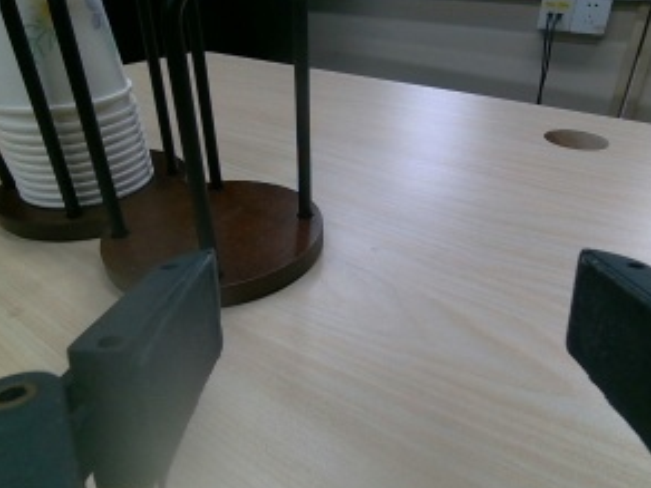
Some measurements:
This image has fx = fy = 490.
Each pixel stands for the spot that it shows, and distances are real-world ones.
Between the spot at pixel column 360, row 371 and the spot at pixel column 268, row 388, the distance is 3 centimeters.
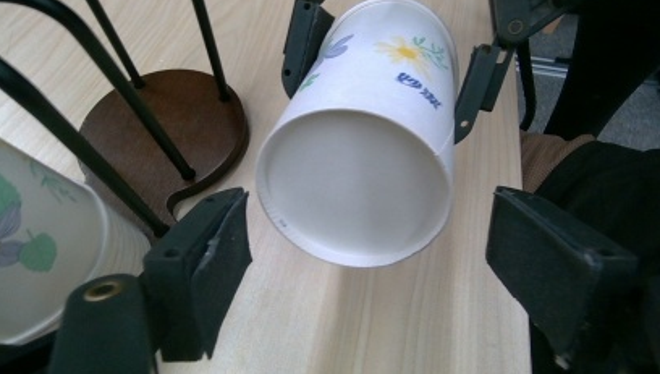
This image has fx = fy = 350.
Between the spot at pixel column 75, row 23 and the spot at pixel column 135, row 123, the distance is 12 centimeters.
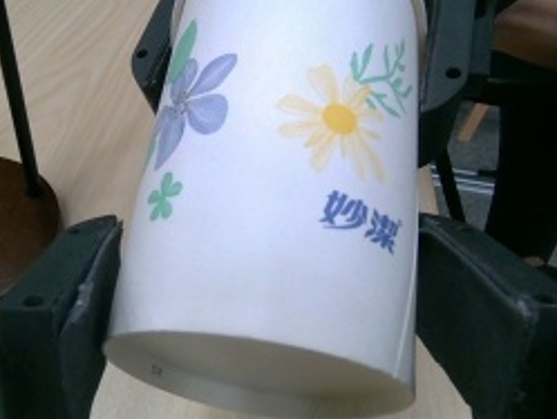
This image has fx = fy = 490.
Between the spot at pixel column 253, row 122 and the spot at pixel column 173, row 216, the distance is 2 centimeters.
